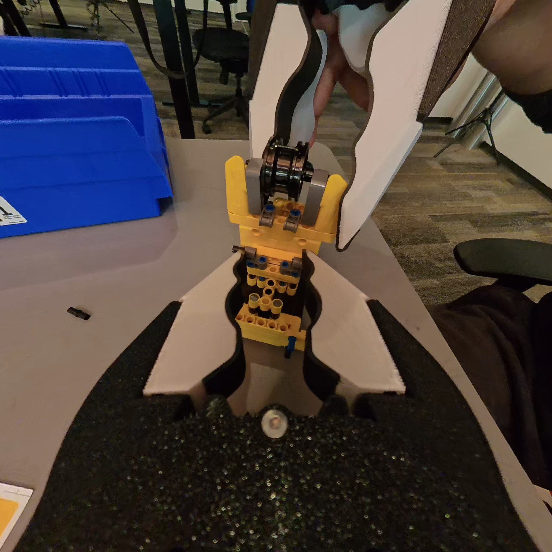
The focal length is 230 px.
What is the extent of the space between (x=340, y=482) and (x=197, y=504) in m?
0.026

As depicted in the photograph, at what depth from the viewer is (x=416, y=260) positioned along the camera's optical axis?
4.266 ft

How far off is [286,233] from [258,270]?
0.033m

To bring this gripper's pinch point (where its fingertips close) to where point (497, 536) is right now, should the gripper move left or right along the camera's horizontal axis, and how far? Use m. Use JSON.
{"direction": "right", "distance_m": 0.039}

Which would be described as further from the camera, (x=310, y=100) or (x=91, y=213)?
(x=91, y=213)

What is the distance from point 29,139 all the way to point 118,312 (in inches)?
5.32

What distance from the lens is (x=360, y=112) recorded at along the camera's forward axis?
2525mm

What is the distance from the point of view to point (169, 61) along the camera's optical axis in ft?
3.672

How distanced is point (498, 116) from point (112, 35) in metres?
4.815

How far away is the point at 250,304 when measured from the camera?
0.514 ft

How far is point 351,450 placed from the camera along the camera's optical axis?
0.156ft

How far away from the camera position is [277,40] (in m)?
0.116

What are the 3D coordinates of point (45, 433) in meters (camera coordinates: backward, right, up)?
(-0.141, -0.140, -0.096)

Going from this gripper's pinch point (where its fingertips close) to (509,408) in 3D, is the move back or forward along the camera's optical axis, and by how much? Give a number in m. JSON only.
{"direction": "forward", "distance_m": 0.133}

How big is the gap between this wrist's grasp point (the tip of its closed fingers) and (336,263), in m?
0.113

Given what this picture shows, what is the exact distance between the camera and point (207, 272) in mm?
222

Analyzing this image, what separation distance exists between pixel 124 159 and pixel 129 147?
0.012m

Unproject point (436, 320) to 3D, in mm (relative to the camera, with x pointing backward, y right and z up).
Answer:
(-380, 263, -73)

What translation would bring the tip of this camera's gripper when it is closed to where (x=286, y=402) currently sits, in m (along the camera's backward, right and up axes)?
(-0.012, 0.007, -0.104)

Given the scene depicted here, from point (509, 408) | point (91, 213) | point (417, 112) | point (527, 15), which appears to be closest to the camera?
point (417, 112)

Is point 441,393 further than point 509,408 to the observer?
No

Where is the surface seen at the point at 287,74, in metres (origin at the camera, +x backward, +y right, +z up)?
(-0.117, 0.006, 0.102)

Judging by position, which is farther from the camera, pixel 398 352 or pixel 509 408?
pixel 509 408

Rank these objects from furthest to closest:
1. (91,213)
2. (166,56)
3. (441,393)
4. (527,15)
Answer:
(166,56) → (91,213) → (527,15) → (441,393)

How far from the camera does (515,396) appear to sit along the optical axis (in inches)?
11.30

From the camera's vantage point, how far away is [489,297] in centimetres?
38.0

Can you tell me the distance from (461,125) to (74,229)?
326.0 cm
